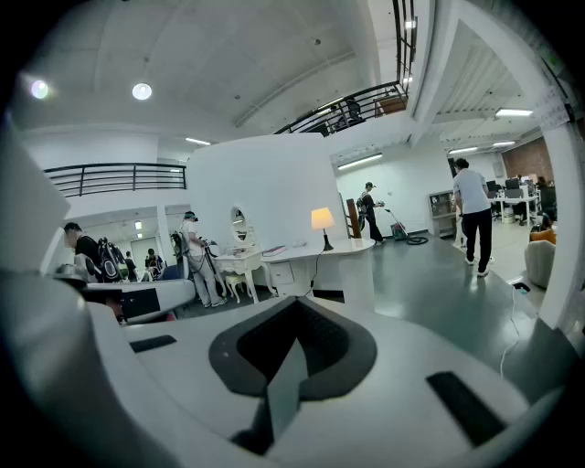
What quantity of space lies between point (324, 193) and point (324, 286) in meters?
1.197

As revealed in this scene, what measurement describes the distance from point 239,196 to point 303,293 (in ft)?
6.150

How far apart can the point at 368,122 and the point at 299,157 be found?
216.6 cm

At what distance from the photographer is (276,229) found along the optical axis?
199.0 centimetres

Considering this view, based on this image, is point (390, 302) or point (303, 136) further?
point (303, 136)

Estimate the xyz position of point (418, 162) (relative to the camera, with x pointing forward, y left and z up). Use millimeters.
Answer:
(2819, -3317, 1852)

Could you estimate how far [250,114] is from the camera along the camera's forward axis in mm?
4780

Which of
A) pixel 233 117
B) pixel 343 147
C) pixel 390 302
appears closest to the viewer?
pixel 390 302

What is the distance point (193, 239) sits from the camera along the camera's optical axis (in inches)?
72.37

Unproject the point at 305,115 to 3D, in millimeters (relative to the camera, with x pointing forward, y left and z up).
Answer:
(3168, -251, 3154)

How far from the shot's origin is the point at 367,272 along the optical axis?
105.3 cm

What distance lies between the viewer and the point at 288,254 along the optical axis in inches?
55.18

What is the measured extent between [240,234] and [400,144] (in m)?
4.687

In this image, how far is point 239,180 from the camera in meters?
2.213

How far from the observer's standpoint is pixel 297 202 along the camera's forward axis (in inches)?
69.22

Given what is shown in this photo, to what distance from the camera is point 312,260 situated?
178.8cm

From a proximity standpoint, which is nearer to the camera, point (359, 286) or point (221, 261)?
point (359, 286)

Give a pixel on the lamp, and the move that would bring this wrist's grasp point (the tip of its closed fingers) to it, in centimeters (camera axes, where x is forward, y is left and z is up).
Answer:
(322,220), offset (101.2, -21.7, 12.9)
